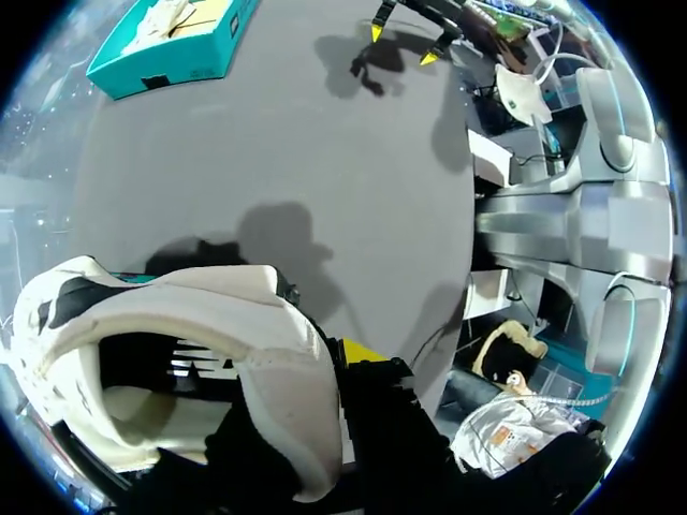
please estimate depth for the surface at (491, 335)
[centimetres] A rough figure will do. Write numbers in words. one hundred twenty-six centimetres
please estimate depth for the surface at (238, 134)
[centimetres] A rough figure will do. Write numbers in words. thirty-four centimetres
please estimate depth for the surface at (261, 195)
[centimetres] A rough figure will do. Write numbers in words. thirty-seven centimetres
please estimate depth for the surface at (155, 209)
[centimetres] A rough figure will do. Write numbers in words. thirty-one centimetres
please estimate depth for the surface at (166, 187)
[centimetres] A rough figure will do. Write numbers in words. thirty-one centimetres
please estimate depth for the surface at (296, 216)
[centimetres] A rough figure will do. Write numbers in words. thirty-nine centimetres
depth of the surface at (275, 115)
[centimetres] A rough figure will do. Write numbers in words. thirty-five centimetres
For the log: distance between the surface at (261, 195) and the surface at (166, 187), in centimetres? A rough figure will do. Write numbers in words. eighteen centimetres
